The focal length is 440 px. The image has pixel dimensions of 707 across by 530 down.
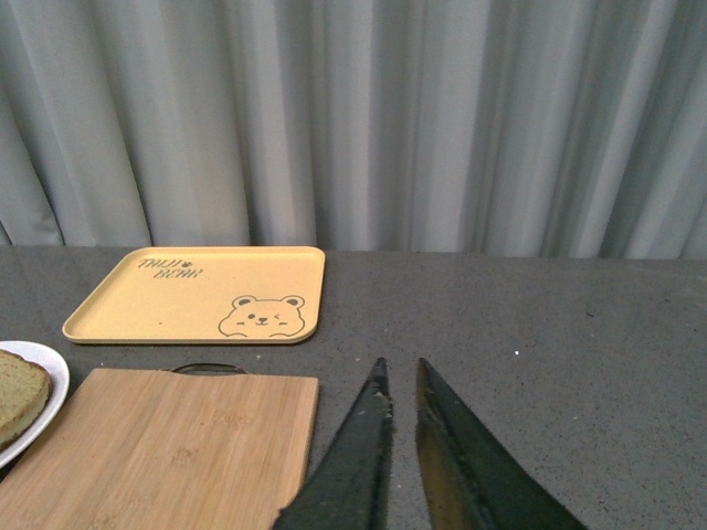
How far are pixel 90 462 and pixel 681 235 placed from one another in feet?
2.70

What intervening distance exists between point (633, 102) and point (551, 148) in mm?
114

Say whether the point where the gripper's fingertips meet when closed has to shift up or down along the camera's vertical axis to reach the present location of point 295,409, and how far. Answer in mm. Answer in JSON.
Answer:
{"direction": "down", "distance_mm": 106}

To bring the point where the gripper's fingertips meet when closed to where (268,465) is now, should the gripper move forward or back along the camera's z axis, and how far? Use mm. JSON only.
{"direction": "forward", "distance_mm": 256}

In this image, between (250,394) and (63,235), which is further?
(63,235)

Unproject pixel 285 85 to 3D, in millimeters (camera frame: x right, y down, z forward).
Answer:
(-95, -255, 604)

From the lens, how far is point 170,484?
347mm

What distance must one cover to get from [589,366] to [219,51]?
1.999ft

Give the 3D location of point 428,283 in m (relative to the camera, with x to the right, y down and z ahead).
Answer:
(0.108, 0.018, 0.643)

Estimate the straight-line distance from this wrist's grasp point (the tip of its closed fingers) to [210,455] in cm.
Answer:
32.5

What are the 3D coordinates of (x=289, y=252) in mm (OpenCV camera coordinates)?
(-104, -30, 716)

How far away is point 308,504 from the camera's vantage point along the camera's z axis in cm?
6.0

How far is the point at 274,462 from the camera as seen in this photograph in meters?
0.36

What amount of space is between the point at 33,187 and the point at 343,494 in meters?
0.82

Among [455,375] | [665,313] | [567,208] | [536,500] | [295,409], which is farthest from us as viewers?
[567,208]

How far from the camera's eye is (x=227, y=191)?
0.69m

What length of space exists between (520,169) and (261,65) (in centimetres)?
40.7

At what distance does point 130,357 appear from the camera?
1.665 ft

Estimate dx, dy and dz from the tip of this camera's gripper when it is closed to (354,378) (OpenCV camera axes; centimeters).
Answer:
(-0.8, 9.2, 36.9)

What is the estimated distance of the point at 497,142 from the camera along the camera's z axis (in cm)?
66.5

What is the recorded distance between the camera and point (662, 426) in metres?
0.41

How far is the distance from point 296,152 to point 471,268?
319 mm

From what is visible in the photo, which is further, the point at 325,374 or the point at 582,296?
the point at 582,296

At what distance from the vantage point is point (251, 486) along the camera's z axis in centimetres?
34.3

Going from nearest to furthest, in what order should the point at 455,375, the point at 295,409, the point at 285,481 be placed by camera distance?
the point at 285,481, the point at 295,409, the point at 455,375

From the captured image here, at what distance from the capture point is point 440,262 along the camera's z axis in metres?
0.70

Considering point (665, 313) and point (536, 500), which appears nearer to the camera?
point (536, 500)
